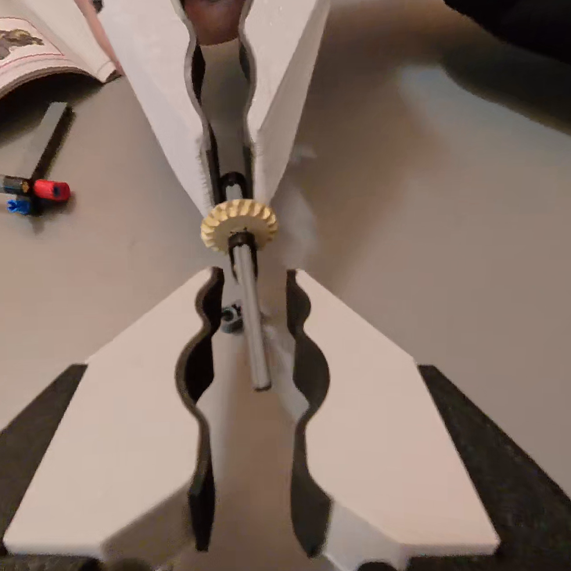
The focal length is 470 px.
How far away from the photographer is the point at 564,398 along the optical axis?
16.9 cm

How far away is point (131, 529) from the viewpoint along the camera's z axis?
6.1 centimetres

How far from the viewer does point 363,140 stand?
229 millimetres

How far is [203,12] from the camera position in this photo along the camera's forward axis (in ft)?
0.618

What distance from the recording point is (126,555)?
60 millimetres

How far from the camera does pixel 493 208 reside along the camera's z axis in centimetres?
21.0

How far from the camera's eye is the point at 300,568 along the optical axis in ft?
0.454

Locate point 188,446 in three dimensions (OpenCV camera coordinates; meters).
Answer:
(-0.017, 0.027, 0.075)

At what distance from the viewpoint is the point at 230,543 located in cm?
14.1

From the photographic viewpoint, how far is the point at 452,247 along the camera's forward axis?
200 mm
